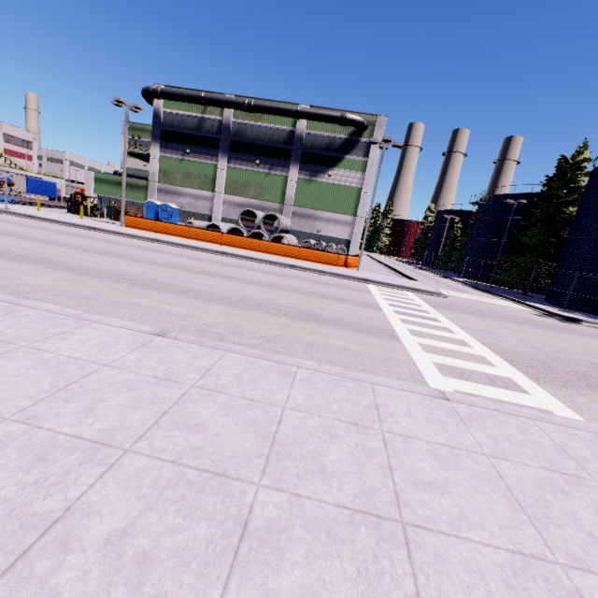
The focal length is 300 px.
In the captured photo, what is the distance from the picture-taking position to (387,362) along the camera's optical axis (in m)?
6.74

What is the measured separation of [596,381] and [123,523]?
10935 mm

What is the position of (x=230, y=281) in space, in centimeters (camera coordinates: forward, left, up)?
(1247, 286, 72)

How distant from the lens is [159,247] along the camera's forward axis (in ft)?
63.5

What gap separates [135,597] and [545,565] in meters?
2.99

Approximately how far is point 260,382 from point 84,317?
366cm

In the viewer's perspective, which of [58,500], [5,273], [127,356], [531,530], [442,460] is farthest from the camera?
[5,273]

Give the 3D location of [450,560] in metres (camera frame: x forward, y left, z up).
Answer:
(2.27, -1.15, -1.98)

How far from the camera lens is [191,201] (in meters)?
34.4

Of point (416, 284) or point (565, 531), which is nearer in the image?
point (565, 531)

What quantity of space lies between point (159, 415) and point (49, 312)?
3880 millimetres

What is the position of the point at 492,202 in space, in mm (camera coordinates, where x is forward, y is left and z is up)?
(42469, -27538, 13736)

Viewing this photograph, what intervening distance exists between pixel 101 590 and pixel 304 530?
132cm

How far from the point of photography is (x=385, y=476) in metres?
2.98

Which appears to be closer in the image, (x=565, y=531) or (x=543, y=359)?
(x=565, y=531)

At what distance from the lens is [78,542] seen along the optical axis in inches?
76.9

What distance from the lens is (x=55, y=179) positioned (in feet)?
248

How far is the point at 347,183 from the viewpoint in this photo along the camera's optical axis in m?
31.9

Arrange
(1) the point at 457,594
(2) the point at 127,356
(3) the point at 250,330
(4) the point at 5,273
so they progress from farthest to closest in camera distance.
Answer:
(4) the point at 5,273 > (3) the point at 250,330 > (2) the point at 127,356 > (1) the point at 457,594

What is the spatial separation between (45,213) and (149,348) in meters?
30.0

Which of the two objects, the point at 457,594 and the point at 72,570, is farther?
the point at 457,594

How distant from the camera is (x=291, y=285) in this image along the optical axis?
14156mm

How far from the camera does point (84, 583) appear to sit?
175 cm
